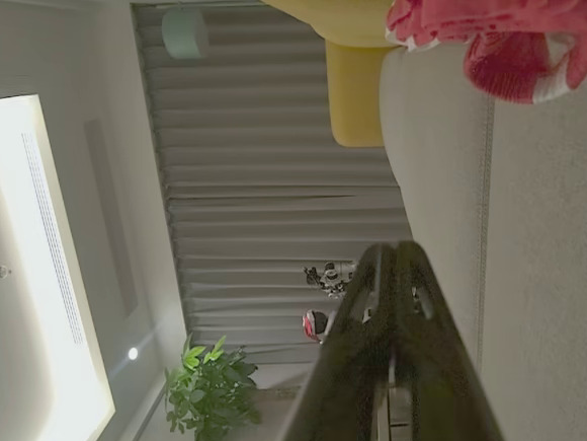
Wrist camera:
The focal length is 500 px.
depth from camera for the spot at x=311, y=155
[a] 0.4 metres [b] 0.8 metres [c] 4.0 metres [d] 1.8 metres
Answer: [c] 4.0 metres
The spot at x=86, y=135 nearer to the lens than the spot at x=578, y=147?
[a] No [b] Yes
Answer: [a] No
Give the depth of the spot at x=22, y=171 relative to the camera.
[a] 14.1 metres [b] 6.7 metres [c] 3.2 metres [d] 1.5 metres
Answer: [c] 3.2 metres
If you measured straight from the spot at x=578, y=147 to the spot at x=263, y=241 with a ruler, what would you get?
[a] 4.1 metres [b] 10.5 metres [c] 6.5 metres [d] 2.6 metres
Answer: [a] 4.1 metres
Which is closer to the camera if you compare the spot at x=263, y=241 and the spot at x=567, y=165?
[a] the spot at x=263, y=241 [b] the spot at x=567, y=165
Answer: [b] the spot at x=567, y=165
